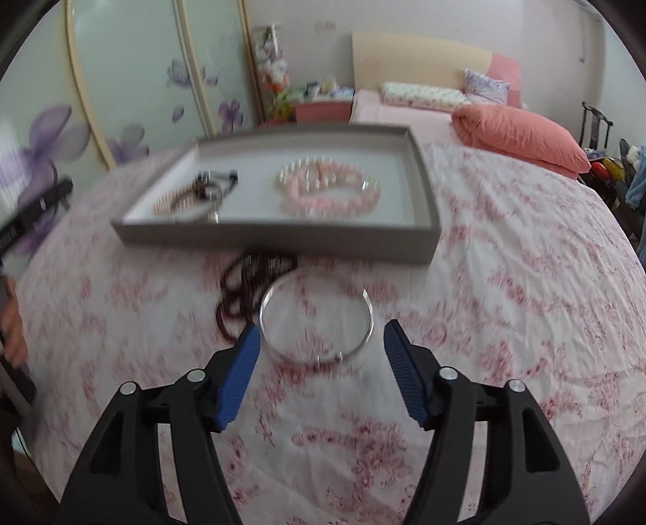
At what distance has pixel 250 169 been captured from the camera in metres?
0.286

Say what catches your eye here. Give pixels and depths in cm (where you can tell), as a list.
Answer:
- dark bead string [242, 282]
- silver bangle [317, 319]
- shallow grey tray [283, 238]: 17.1 cm

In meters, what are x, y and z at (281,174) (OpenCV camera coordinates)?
(-0.044, -0.094, 0.253)

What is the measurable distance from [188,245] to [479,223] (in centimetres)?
26.4

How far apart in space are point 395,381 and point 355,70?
84.46 inches

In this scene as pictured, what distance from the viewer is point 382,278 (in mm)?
166

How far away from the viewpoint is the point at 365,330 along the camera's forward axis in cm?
14.2

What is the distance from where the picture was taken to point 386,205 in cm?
21.5

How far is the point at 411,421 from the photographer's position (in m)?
0.104

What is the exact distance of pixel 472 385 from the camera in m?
0.065

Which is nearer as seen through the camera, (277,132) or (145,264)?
(145,264)

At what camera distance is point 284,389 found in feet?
0.403

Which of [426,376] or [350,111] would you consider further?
[350,111]

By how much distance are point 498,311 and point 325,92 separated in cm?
203.0

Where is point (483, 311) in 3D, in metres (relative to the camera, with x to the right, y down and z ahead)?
(0.107, 0.033, 0.138)

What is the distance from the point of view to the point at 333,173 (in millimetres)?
244

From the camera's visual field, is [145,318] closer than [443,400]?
No

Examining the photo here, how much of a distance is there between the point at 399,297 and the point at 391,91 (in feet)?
5.748
